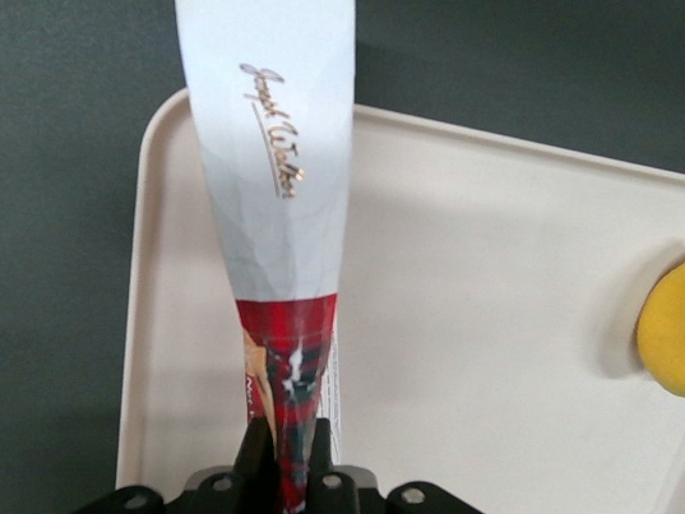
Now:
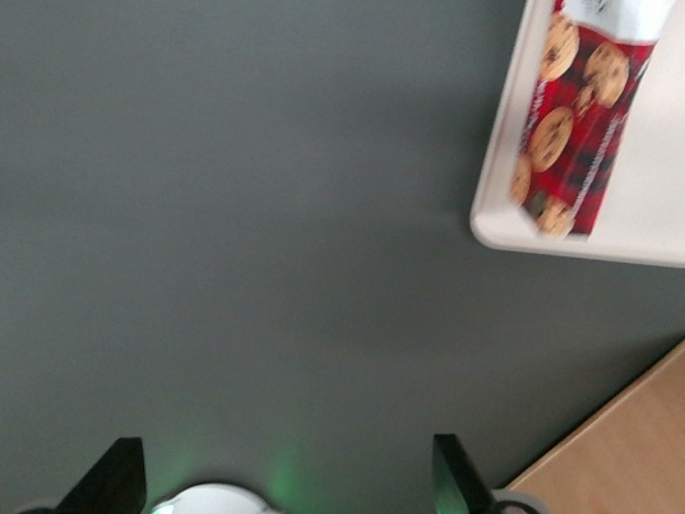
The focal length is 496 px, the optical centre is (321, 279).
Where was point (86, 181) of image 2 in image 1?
out of view
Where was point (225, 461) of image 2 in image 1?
out of view
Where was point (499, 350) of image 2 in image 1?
out of view
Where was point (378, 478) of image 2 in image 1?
out of view
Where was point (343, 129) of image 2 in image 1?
out of view
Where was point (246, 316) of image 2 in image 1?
out of view
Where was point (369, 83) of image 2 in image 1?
out of view
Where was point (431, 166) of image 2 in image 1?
[13, 494]
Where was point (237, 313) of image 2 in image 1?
out of view
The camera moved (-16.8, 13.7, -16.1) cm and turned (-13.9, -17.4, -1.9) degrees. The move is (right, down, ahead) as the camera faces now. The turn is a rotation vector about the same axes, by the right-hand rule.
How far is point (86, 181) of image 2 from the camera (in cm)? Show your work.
In image 1: out of view, so can't triangulate
Depth ≈ 46.7 cm
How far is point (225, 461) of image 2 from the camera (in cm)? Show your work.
In image 1: out of view, so can't triangulate
Depth ≈ 67.1 cm
